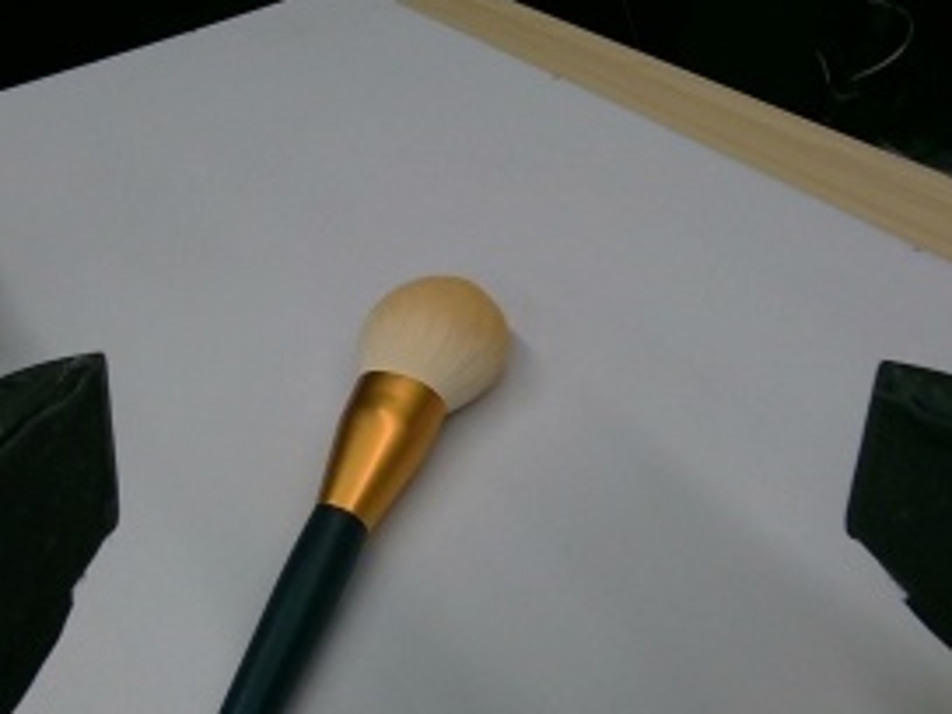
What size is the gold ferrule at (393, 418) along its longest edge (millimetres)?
43 millimetres
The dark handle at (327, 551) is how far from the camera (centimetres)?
19.8 centimetres
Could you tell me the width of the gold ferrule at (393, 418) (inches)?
1.0 inches
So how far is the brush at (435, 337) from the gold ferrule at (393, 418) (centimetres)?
2.9 centimetres
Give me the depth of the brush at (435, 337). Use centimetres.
23.5 centimetres
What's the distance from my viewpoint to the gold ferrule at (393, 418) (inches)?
8.7 inches
